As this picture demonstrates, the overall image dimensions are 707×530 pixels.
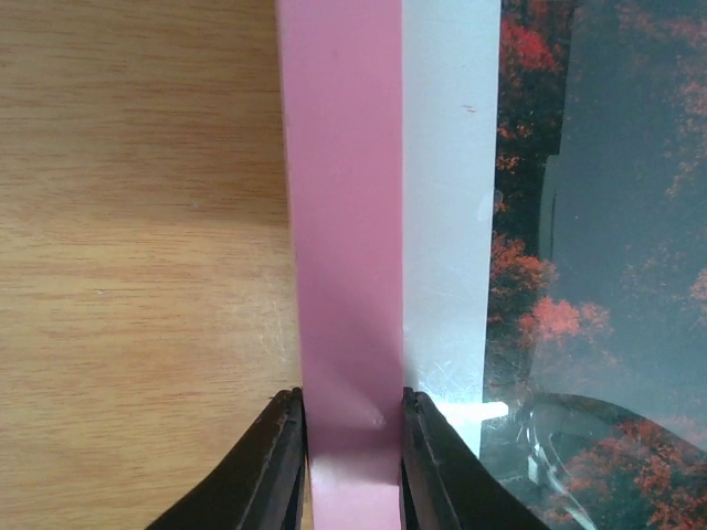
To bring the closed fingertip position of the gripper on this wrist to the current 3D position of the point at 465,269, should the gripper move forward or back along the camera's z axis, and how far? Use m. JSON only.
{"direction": "forward", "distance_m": 0.047}

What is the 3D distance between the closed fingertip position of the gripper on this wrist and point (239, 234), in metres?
0.071

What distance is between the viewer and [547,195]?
138 millimetres

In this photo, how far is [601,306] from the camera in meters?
0.155

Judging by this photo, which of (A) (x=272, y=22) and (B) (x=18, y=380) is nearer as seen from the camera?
(A) (x=272, y=22)

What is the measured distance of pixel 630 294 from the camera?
0.509 ft

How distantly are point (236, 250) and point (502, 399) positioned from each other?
11.3 centimetres

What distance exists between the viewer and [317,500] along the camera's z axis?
0.294ft

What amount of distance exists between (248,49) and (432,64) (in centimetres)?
5.2

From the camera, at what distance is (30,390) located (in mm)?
149

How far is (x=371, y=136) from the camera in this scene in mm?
72

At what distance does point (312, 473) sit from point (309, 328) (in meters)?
0.032

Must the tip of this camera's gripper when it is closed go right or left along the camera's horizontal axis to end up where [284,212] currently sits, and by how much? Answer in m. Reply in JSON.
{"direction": "left", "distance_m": 0.022}

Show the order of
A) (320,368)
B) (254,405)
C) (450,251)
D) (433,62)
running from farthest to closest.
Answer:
(254,405) → (450,251) → (433,62) → (320,368)

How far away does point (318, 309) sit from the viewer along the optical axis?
0.077 m

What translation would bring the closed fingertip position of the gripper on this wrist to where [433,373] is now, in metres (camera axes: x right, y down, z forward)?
(0.030, 0.007, 0.064)

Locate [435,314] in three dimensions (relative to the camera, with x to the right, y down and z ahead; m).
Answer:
(0.029, 0.018, 0.147)

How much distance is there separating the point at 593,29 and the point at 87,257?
0.167 m

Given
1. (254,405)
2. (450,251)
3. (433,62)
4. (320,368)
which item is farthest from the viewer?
(254,405)

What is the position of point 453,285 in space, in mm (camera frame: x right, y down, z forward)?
(35, 8, 144)

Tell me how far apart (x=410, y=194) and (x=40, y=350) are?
0.437ft

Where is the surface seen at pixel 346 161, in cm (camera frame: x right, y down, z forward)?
(-0.1, -1.7, 7.2)

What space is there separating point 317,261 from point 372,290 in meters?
0.011

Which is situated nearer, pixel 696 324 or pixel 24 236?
pixel 24 236

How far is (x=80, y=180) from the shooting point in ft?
0.419

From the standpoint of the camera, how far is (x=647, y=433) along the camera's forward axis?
0.177 m

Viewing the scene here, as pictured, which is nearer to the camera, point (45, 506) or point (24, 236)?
point (24, 236)
